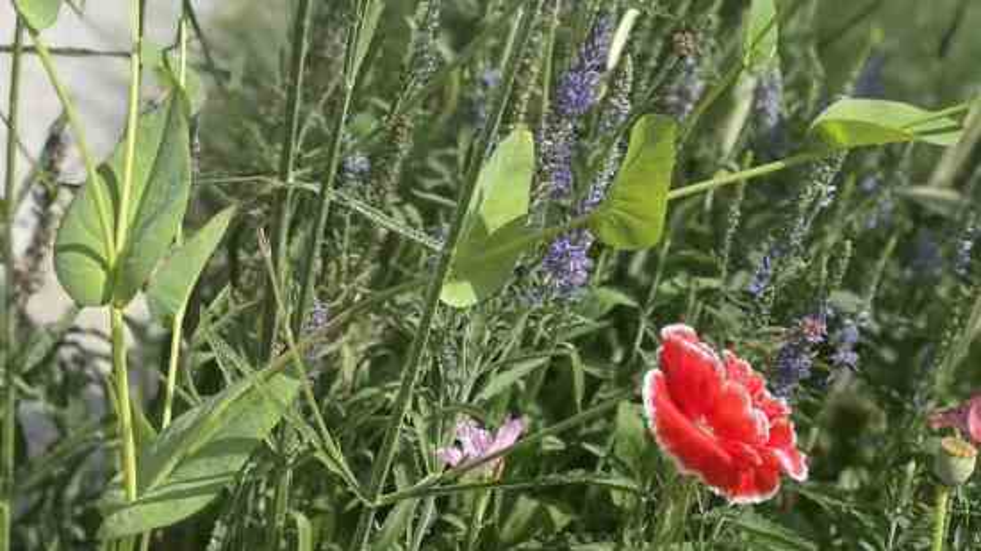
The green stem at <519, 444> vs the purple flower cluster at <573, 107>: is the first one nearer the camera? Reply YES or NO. YES
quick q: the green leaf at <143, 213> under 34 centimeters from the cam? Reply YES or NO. NO
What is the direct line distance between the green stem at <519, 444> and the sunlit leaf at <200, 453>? 98 millimeters
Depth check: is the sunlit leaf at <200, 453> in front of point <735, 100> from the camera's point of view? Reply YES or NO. YES
